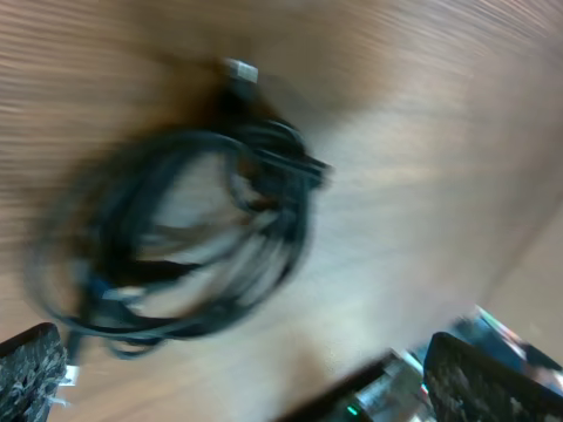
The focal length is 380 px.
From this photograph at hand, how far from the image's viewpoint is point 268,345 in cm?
31.7

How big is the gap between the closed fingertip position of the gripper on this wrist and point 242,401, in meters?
0.303

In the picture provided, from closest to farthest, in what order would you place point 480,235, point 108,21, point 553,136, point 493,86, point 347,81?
point 108,21 → point 347,81 → point 493,86 → point 553,136 → point 480,235

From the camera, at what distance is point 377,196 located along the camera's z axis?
28.2cm

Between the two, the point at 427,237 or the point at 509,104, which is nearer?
the point at 509,104

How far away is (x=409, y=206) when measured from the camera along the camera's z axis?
12.95 inches

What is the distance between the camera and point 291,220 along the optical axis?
205 millimetres

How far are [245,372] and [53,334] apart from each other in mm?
261

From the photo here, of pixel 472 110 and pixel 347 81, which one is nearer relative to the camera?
pixel 347 81

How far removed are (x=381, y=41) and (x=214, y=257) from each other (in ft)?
0.457

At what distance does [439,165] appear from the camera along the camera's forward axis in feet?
1.038

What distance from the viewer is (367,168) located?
25.1cm

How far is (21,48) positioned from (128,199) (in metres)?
0.061

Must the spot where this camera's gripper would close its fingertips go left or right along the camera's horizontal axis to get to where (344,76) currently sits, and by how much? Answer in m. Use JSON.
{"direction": "right", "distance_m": 0.039}

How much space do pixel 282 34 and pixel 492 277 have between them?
77.2cm

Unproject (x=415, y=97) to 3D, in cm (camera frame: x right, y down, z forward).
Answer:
(8.1, -6.9, 23.9)

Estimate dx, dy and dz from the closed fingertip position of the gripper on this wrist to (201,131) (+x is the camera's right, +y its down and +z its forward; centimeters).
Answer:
(-2.2, -6.4, 5.0)

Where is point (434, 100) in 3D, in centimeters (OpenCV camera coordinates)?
(9.8, -7.1, 25.3)

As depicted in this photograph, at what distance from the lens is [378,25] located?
0.599ft

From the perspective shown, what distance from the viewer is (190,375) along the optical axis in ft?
0.872

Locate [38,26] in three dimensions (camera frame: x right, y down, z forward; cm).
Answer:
(-6.7, -5.1, 9.9)

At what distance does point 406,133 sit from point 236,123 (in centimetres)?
14.5

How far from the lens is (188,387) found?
10.79 inches

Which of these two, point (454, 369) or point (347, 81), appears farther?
point (347, 81)

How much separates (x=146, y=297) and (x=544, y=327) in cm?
90.5

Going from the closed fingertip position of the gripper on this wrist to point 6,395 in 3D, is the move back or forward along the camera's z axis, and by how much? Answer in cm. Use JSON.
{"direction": "back", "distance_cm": 2.5}

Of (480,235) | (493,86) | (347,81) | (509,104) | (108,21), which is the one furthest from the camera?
(480,235)
